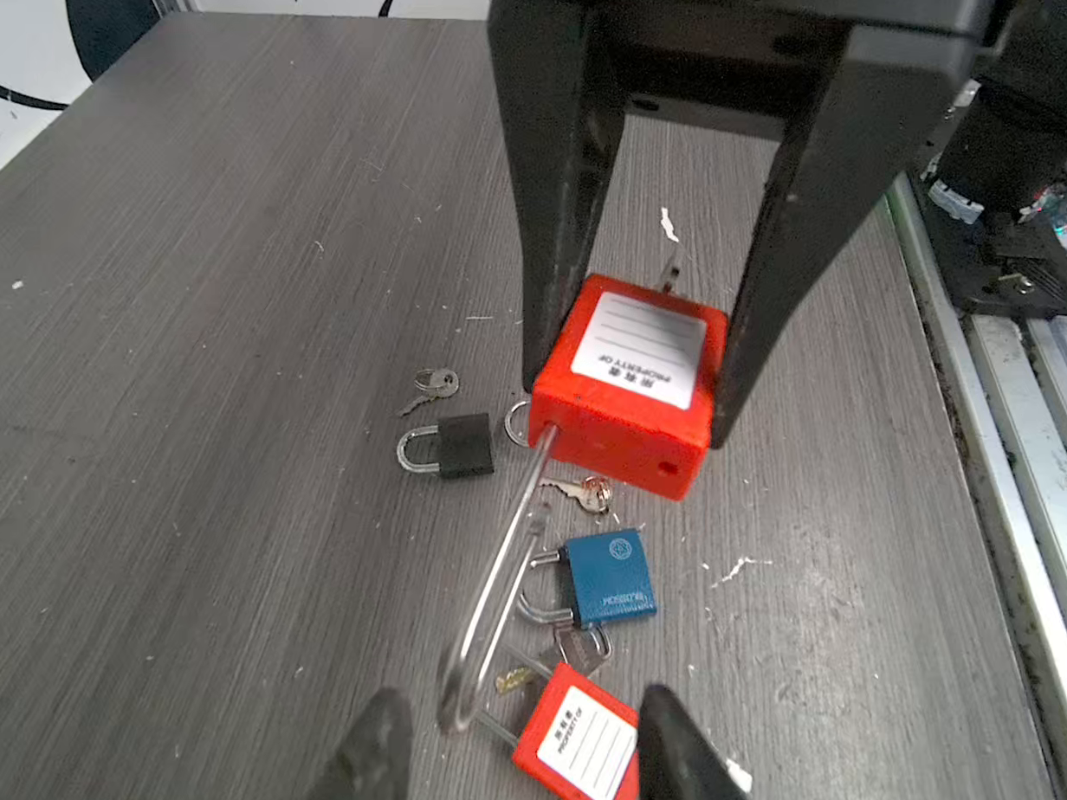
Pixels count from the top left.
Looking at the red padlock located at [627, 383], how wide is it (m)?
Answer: 0.037 m
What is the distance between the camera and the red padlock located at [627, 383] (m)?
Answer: 0.128 m
